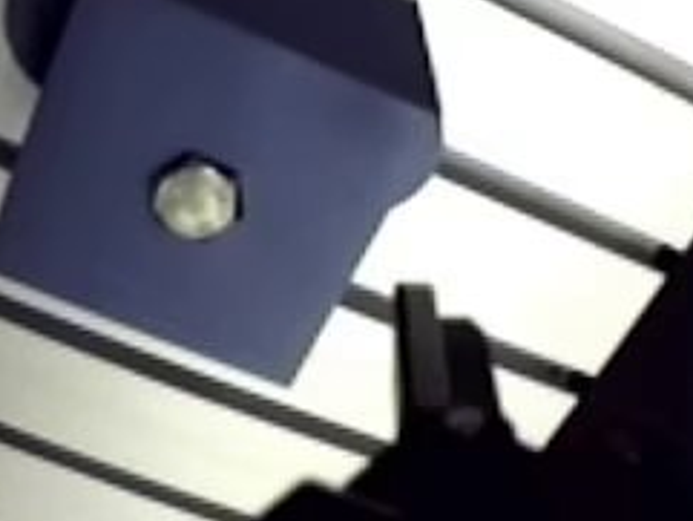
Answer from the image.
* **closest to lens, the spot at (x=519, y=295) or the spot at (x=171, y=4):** The spot at (x=171, y=4)
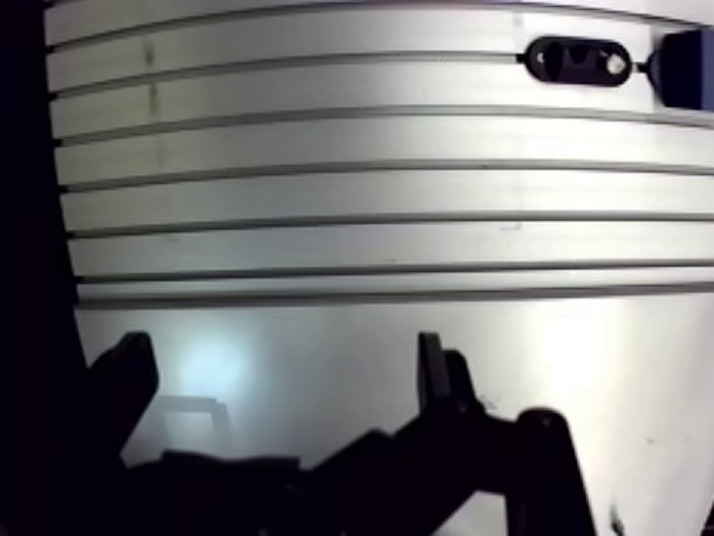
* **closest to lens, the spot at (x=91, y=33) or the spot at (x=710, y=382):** The spot at (x=91, y=33)
